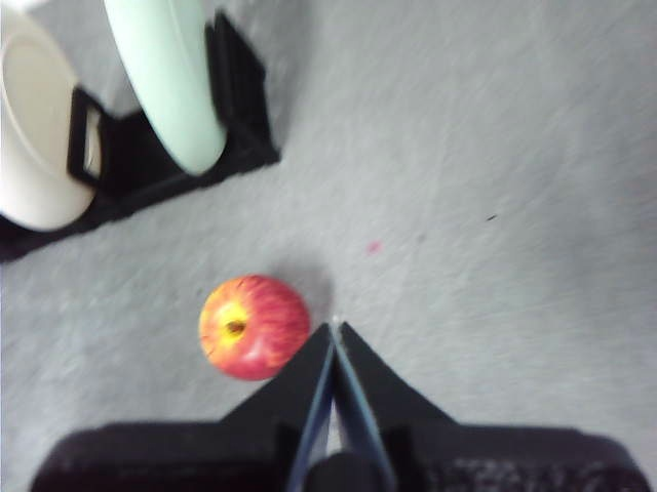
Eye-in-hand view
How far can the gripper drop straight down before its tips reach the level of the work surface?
20.2 cm

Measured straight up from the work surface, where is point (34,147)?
11.7 cm

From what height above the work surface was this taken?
32.7 cm

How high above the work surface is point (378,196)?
0.0 cm

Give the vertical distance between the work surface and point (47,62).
11.1 cm

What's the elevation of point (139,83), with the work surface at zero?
15.7 cm

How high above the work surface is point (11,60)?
15.0 cm

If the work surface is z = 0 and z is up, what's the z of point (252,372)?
5.2 cm

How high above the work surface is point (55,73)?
10.0 cm

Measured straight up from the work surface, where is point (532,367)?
0.0 cm

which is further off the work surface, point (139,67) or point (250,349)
point (139,67)

